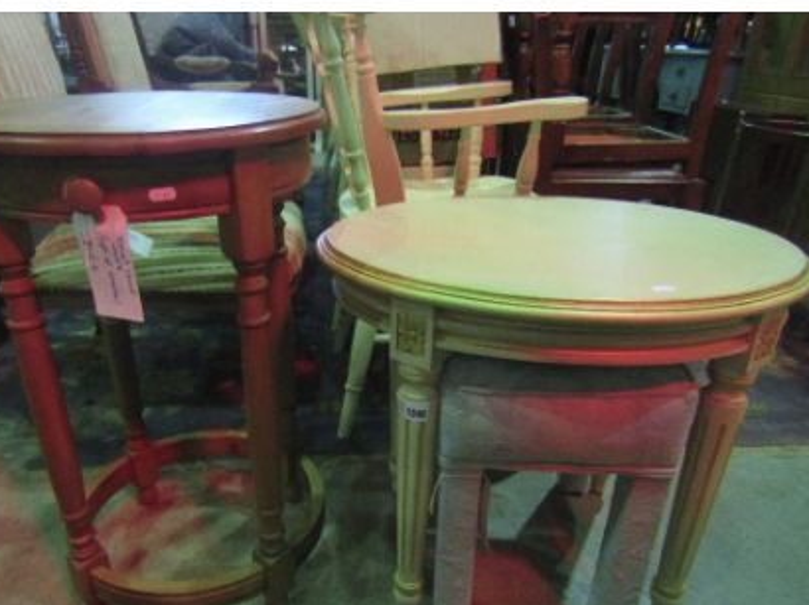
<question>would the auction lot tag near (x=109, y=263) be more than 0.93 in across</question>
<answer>Yes</answer>
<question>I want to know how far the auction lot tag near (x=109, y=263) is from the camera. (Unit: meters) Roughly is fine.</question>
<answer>0.87 m</answer>
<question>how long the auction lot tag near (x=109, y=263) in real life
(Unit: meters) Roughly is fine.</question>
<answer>0.13 m</answer>
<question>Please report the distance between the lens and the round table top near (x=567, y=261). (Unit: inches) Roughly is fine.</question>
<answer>36 in</answer>
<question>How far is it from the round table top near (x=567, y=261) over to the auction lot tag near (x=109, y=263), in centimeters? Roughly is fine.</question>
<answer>51 cm</answer>
